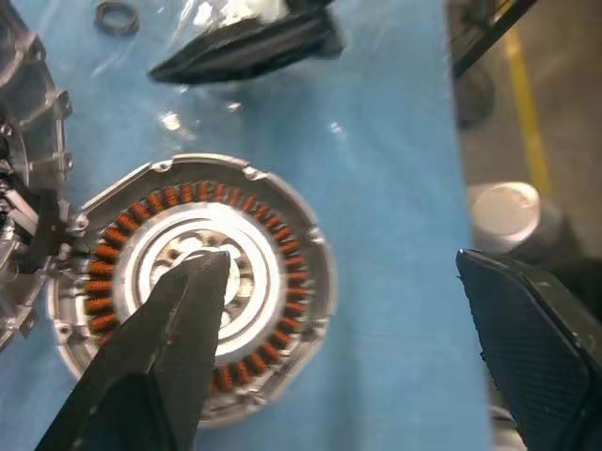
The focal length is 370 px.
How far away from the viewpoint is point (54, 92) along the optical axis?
12.0 cm

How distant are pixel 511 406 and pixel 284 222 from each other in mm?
92

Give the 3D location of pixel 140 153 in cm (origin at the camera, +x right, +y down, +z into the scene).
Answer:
(-7.2, -3.6, 16.3)

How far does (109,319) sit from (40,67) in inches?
3.27

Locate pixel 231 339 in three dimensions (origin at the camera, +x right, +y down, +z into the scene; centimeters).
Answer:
(-2.4, 3.7, 12.8)

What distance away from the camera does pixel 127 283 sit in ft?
0.41

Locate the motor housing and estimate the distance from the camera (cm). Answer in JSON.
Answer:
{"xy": [258, 318], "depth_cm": 13.3}

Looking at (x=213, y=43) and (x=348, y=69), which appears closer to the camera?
(x=213, y=43)

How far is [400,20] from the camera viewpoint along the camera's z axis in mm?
245

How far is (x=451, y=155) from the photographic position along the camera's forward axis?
21.4cm

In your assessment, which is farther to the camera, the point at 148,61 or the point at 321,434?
the point at 148,61

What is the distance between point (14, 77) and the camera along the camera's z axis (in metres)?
0.10

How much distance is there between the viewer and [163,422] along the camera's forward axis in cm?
6.2

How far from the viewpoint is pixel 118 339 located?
0.206 feet

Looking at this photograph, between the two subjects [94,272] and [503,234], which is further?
[503,234]

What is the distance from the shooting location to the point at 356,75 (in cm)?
21.4

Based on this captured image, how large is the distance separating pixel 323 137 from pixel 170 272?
0.436ft

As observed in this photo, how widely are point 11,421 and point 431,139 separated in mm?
226
